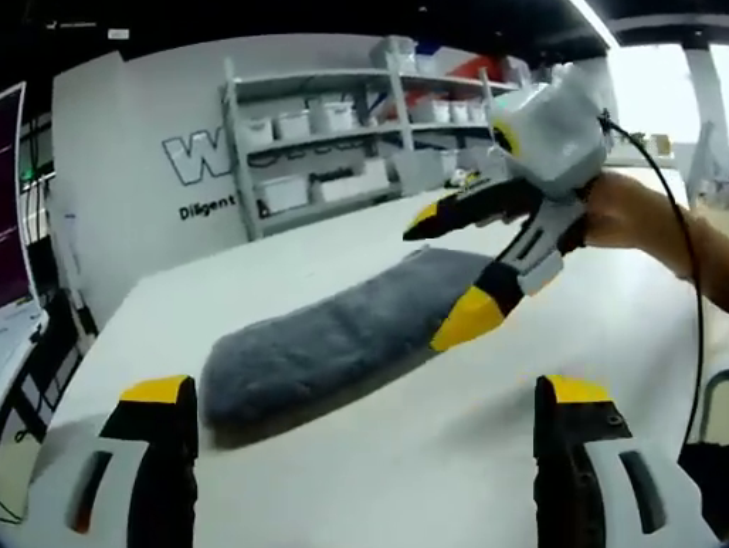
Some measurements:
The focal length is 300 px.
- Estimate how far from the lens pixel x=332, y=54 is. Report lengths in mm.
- Approximately 2669mm.
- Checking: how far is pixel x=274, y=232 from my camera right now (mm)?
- Approximately 2653mm.
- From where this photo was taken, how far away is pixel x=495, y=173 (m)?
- Approximately 0.24m.
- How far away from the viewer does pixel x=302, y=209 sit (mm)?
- Approximately 2342mm.
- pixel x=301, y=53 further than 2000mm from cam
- Yes.
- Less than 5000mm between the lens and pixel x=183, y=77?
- Yes.
